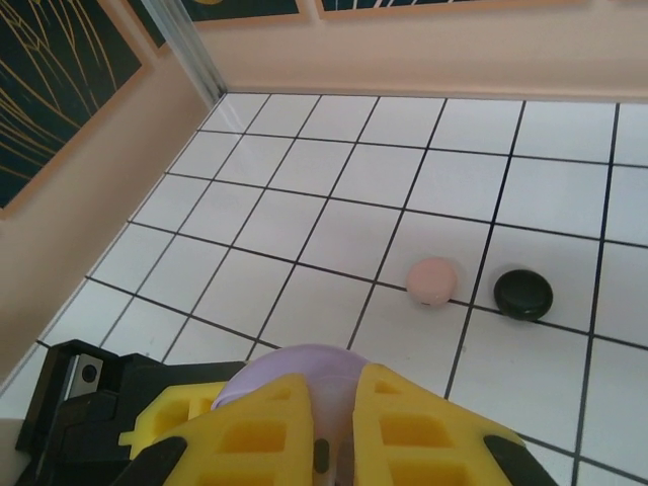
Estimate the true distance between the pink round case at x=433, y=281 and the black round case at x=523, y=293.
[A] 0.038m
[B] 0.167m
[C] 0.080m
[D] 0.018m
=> [C]
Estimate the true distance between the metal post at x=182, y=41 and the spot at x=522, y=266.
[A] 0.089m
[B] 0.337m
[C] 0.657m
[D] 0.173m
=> [C]
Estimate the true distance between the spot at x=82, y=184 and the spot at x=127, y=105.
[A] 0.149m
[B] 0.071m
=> [A]
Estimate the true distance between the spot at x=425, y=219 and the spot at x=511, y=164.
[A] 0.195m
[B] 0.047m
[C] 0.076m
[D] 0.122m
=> [D]
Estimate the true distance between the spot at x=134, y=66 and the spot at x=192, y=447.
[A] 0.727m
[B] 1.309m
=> [A]
